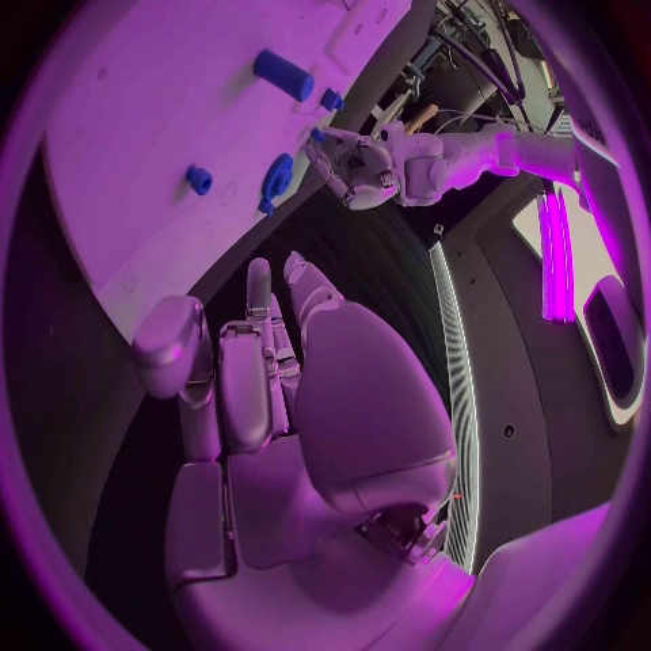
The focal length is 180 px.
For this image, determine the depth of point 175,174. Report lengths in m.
0.082 m.
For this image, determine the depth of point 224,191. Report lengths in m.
0.151 m.
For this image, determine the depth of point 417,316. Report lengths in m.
1.655 m.
